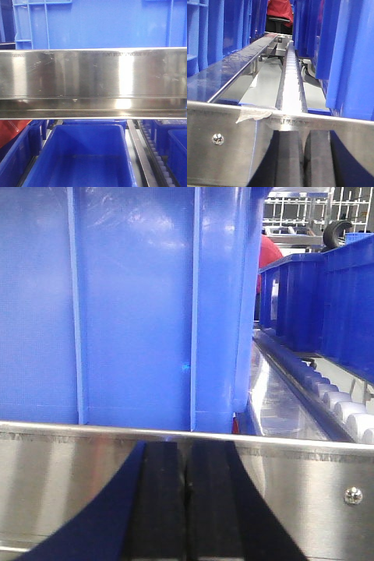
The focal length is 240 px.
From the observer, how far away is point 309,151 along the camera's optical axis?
9.3cm

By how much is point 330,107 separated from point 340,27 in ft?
0.265

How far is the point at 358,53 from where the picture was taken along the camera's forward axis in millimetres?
194

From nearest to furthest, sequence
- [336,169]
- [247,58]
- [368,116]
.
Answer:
[336,169], [368,116], [247,58]

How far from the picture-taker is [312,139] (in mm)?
98

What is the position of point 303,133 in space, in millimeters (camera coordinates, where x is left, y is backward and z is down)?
(-20, -208, 35)

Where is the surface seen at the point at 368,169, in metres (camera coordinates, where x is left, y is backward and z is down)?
(-0.073, -0.194, 0.063)

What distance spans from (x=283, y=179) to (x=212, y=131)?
123mm

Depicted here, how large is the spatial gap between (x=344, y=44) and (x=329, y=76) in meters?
0.045

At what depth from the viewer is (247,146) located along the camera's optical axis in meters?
0.189

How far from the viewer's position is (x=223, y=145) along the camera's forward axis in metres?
0.185

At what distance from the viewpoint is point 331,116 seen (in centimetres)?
17.7

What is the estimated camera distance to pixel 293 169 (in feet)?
0.272

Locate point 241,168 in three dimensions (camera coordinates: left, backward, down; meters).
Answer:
(0.030, -0.188, 0.057)

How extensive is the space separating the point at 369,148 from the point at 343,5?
128mm

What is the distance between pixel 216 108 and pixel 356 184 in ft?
0.472

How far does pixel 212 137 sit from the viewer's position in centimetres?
18.7

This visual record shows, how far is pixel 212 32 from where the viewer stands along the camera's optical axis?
0.317 m

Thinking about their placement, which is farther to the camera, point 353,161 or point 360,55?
point 360,55

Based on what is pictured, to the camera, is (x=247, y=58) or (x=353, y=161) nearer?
(x=353, y=161)

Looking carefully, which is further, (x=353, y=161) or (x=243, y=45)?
(x=243, y=45)

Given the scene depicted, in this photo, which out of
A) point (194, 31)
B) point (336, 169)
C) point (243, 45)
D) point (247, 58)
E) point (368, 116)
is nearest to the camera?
point (336, 169)

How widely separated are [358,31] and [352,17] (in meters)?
0.018
